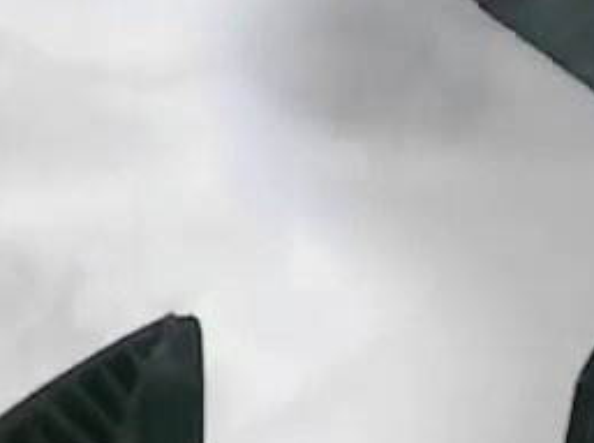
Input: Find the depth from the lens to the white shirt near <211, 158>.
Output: 7 inches
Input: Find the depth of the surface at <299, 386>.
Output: 7 inches
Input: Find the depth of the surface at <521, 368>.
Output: 7 inches
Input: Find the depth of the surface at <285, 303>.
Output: 7 inches
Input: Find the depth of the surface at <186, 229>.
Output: 7 inches
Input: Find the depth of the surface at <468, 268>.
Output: 7 inches
